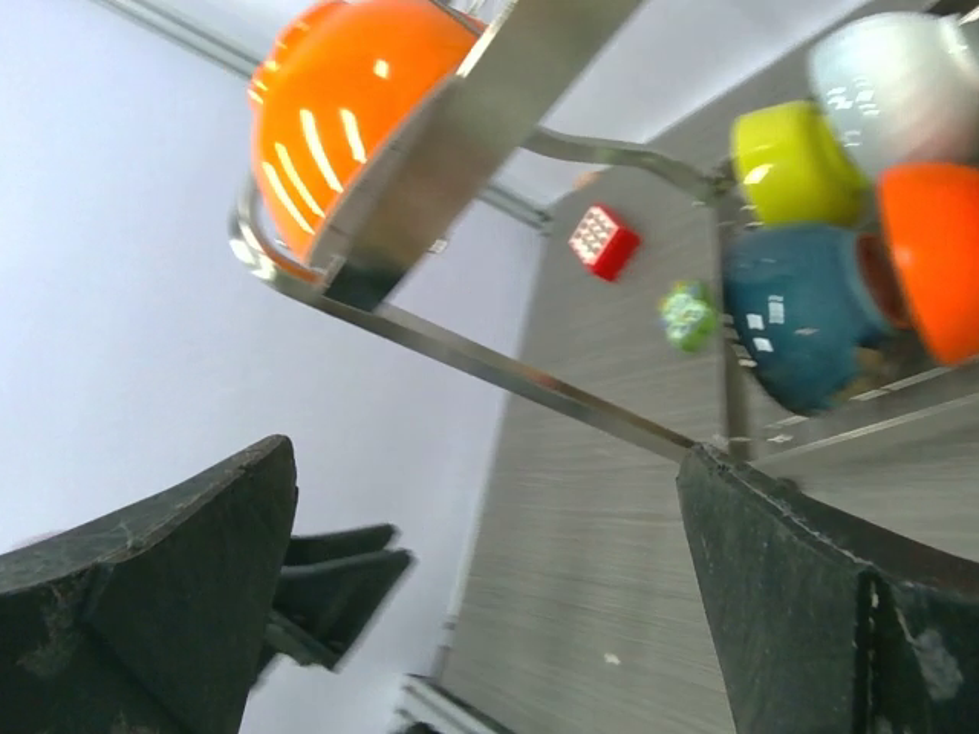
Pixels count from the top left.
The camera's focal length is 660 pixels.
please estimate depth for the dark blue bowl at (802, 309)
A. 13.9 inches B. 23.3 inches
A
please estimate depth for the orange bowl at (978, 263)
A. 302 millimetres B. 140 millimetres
A
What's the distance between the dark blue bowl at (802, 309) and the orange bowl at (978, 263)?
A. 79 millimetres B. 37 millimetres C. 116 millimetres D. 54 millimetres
A
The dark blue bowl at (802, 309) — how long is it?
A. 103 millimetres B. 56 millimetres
A
